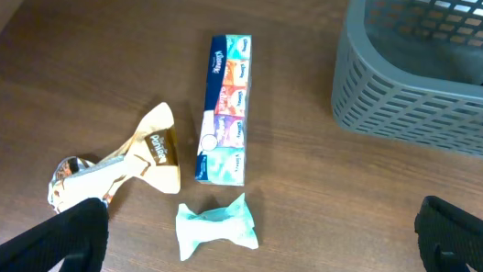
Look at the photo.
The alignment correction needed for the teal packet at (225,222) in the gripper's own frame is 7.2 centimeters to the left and 26.7 centimeters down.
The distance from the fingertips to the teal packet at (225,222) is 37.0 centimeters.
